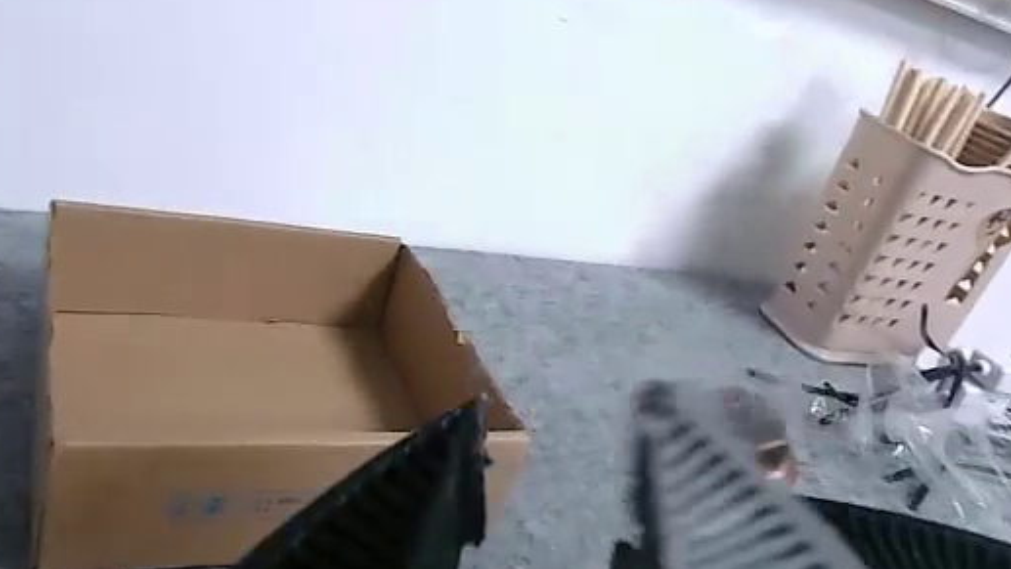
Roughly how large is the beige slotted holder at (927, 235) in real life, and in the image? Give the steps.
Real size ≈ 15.5 cm
Opposite edges: (848, 360), (953, 159)
Apparent size = √((953 − 848)² + (360 − 159)²) = 227 px
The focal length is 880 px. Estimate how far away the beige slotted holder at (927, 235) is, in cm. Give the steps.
Depth = focal length × real size / apparent size = 880 × 15.5 / 227 = 60.1 cm
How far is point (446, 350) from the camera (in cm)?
37.6
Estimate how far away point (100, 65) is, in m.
0.422
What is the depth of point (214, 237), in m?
0.376
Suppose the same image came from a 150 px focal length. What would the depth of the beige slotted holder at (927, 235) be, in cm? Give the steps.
Depth = focal length × real size / apparent size = 150 × 15.5 / 227 = 10.2 cm
